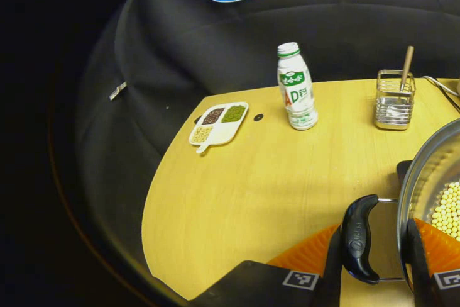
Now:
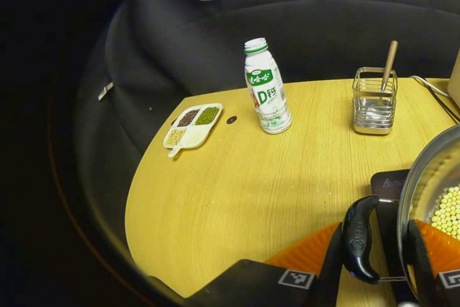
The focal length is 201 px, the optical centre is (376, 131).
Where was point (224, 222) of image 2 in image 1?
[257, 211]
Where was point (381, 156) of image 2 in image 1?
[401, 149]
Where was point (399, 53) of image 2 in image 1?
[415, 57]
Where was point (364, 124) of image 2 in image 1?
[385, 120]
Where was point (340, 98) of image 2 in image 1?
[361, 97]
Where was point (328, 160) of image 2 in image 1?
[355, 153]
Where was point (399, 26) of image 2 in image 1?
[411, 30]
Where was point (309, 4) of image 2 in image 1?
[327, 9]
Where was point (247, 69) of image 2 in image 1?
[281, 71]
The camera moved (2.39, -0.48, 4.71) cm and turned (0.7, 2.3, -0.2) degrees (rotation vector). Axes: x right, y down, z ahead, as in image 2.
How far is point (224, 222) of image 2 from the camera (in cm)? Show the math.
Match in image 1: (257, 211)
Lens distortion: too large to triangulate
Depth by eye ≈ 20.6 cm
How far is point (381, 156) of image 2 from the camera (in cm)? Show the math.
Match in image 1: (401, 149)
Lens distortion: small
With the camera's turn undone = (401, 149) rotated by (-0.7, -2.3, 0.2) degrees = (393, 151)
Shift in x = 393 - 381 = 12 px
Pixels from centre = 393 - 376 = 17 px
Depth = (focal length · move right - pixels from centre · move ahead) / shift = (201 · 2.39 - 17 · 4.71) / 12 = (480.39 - 80.07) / 12 = 400.32 / 12 = 33.4 cm
